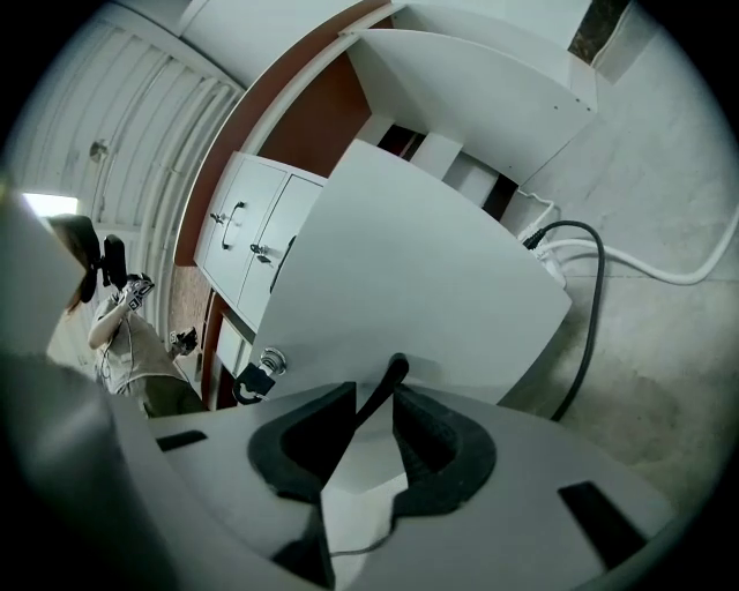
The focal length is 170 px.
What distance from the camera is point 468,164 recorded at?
0.598m

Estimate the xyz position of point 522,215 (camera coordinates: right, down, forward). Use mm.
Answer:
(636, -350, 557)

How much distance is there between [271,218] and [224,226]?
0.167m

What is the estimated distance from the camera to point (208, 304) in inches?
21.90

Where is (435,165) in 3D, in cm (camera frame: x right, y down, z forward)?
(24.6, -50.5, 54.7)

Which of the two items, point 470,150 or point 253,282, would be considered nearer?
point 253,282

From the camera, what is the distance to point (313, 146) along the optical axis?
47.5 centimetres

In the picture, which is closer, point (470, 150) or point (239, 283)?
point (239, 283)

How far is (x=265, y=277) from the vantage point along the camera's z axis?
300mm

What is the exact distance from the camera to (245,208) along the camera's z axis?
298mm

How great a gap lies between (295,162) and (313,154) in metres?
0.092

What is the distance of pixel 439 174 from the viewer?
1.804 feet

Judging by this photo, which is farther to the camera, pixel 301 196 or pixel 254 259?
pixel 254 259

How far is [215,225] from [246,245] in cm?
15.6

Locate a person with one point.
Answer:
(127, 336)

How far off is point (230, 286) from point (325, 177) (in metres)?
0.602

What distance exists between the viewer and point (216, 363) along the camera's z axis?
1.964ft

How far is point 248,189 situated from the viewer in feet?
0.957
